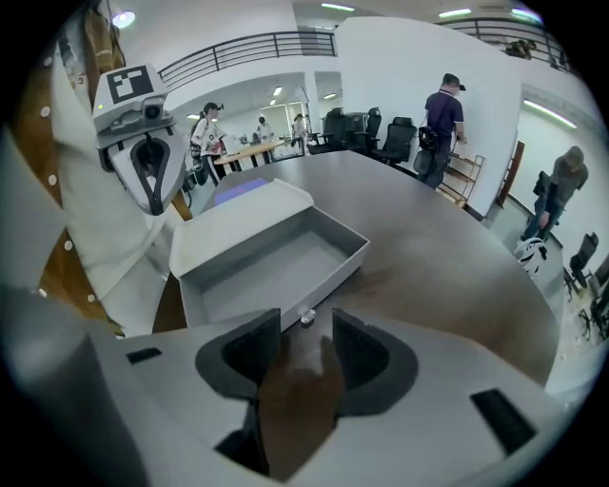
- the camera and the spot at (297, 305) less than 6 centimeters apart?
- no
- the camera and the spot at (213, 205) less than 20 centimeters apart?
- no
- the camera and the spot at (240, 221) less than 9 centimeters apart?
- no
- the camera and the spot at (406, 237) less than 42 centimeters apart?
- yes
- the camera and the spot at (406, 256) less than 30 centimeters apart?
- yes
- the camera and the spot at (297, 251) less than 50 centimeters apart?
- yes
